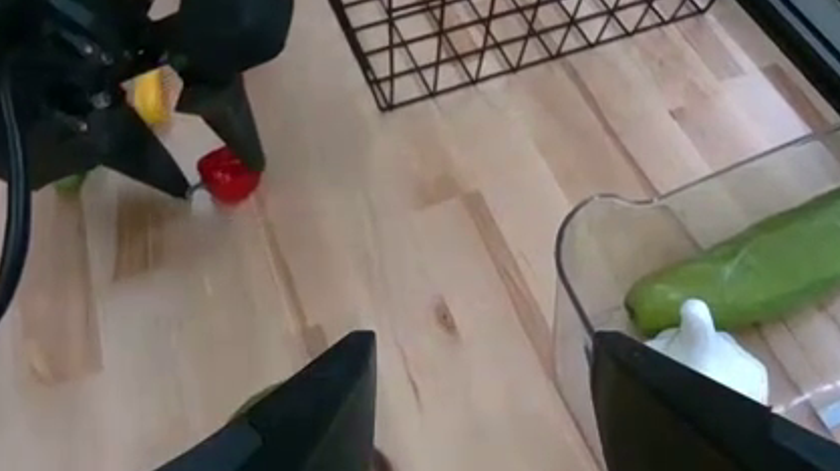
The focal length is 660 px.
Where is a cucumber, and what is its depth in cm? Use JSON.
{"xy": [770, 270], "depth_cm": 30.0}
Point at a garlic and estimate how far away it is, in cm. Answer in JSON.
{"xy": [693, 343], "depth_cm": 26.6}
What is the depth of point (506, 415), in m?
0.31
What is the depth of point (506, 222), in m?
0.37
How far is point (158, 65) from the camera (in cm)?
29.7
